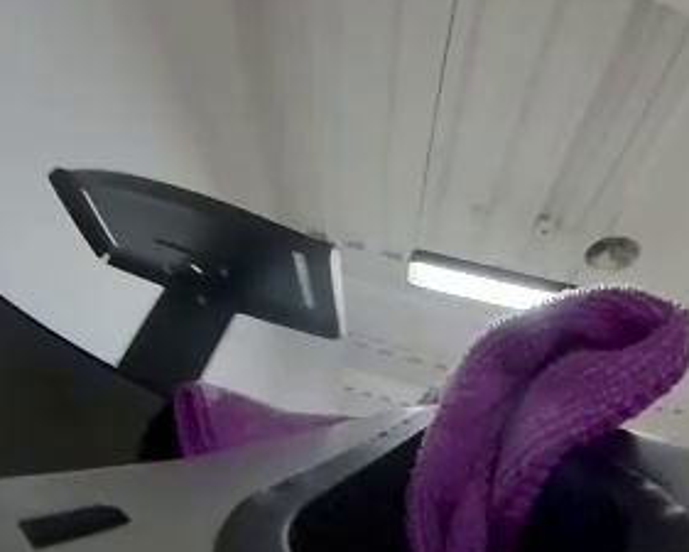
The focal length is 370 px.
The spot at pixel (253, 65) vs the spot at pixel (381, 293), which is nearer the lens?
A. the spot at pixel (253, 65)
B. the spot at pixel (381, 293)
A
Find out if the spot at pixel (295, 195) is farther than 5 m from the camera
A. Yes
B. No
B
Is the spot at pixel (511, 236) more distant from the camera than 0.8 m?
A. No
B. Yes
B
